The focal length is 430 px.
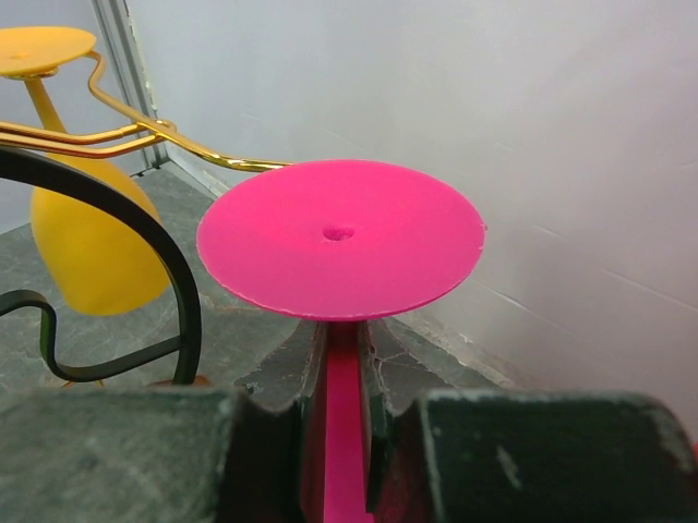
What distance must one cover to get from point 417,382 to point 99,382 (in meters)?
0.371

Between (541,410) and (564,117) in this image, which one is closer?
(541,410)

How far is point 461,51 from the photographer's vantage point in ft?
0.860

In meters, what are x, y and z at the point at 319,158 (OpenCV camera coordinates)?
(-0.028, -0.100, 0.409)

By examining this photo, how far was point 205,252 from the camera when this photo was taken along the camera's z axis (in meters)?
0.105

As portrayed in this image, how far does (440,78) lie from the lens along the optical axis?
0.281 metres

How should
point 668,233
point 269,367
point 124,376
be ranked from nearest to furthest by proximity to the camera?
point 269,367, point 668,233, point 124,376

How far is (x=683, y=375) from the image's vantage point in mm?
264

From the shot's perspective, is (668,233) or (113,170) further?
(113,170)

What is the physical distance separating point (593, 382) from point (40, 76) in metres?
0.396

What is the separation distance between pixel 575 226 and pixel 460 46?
13.3 centimetres

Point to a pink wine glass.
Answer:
(340,235)

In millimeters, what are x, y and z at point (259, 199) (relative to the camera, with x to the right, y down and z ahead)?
(-26, -18, 122)

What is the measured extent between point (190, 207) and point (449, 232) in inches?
20.52

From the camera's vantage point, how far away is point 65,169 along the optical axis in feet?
0.529

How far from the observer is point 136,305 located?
30.7 cm

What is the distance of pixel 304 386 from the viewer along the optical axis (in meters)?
0.077

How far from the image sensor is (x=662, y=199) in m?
0.226
